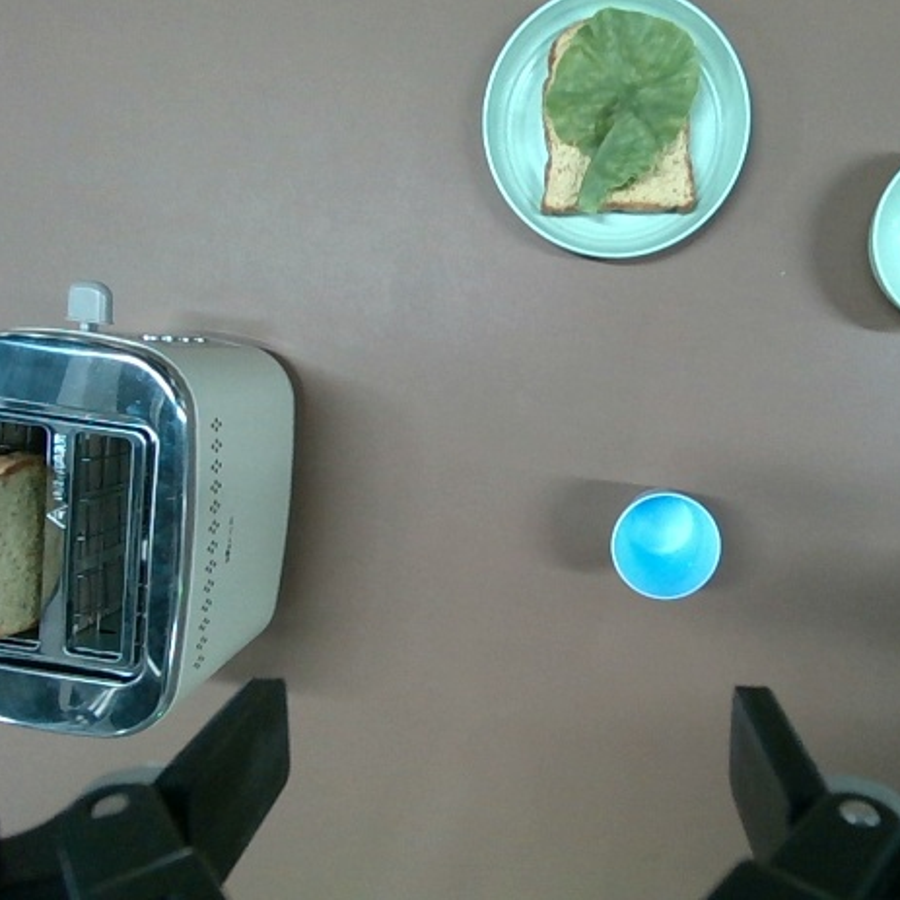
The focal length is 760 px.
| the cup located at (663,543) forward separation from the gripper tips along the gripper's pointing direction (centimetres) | 43.3 |
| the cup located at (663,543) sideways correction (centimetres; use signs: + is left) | -9.4 |
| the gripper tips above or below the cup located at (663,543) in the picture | below |
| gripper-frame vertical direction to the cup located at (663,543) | down |
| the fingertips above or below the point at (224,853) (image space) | above |
